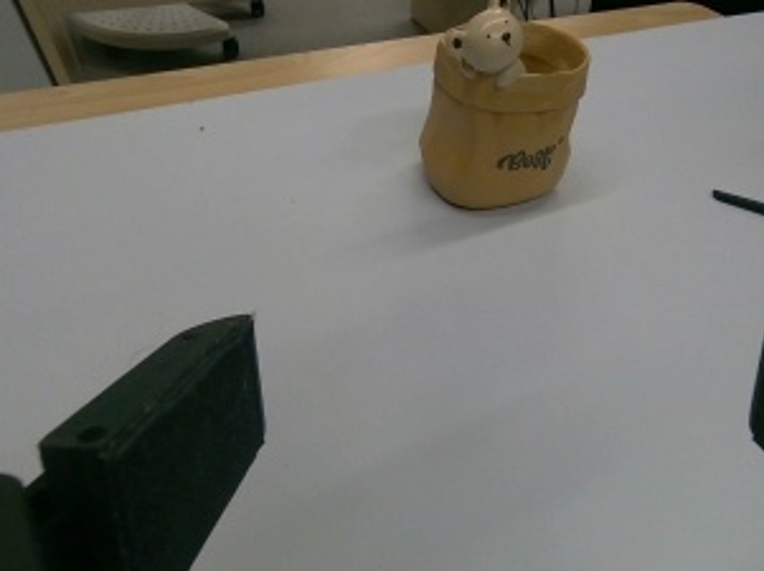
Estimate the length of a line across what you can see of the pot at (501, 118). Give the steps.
Real size ~ 7.3 cm
Opposite edges: (433, 94), (572, 122)
Size in pixels = sqrt((572 - 433)**2 + (122 - 94)**2) = 142 px
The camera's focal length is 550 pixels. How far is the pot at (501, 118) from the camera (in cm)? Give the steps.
Distance = focal length * real size / size in pixels = 550 * 7.3 / 142 = 28.3 cm
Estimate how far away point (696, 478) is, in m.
0.21
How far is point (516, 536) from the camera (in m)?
0.19
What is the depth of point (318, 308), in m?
0.25
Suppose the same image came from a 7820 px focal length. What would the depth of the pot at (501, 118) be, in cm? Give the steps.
Distance = focal length * real size / size in pixels = 7820 * 7.3 / 142 = 402.0 cm
